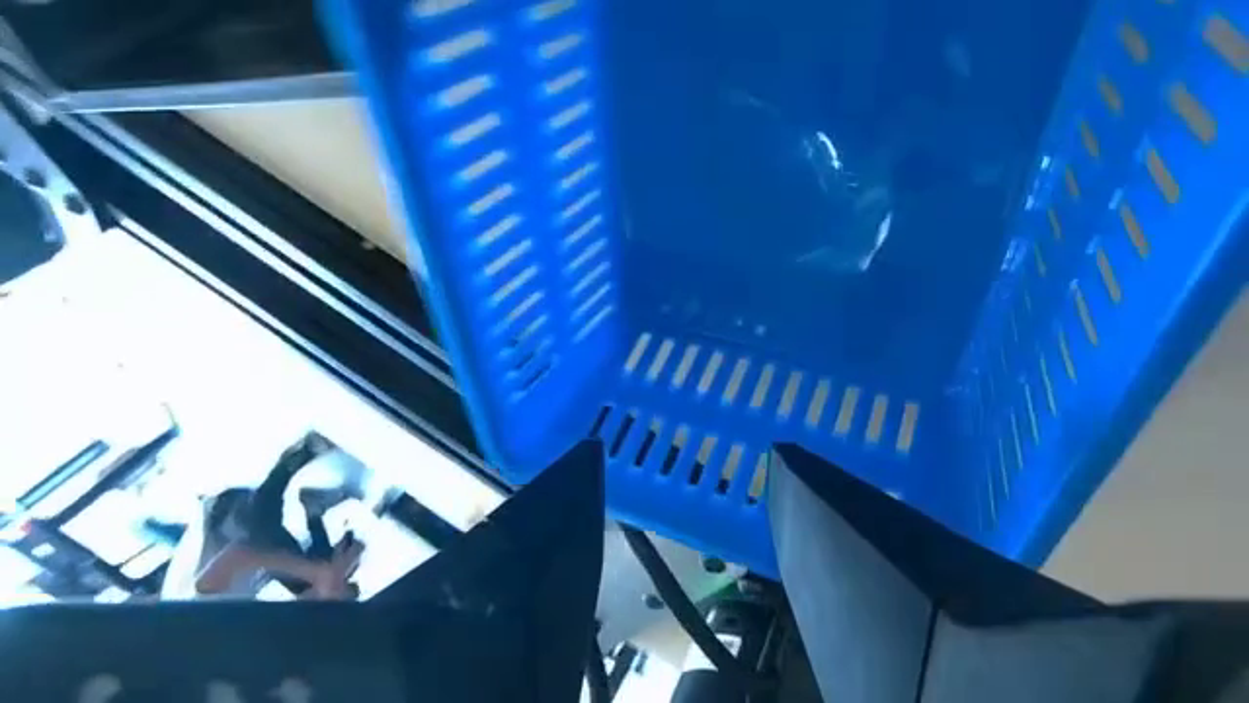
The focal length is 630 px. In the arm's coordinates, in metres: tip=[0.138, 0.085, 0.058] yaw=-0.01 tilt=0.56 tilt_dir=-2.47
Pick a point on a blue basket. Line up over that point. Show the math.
Blue basket: at (781, 215)
Where the gripper would land: (810, 243)
Error right in the picture ≈ -0.009 m
Error up in the picture ≈ 0.007 m
Picture right, in the arm's axes = (cos(yaw), sin(yaw)) = (cos(-0.01), sin(-0.01)) = (1.000, -0.010)
Picture up, in the arm's axes = (-sin(yaw), cos(yaw)) = (0.010, 1.000)
Move = error right × picture right + error up × picture up = -0.009 × (1.000, -0.010) + 0.007 × (0.010, 1.000) = (-0.009, 0.007) m
New position = tip + move = (0.138, 0.085) + (-0.009, 0.007) = (0.129, 0.092) m
Distance to move = √((-0.009)² + 0.007²) = 0.011 m
Lined up before moving (within 0.02 m)? 0.011 < 0.02, so yes
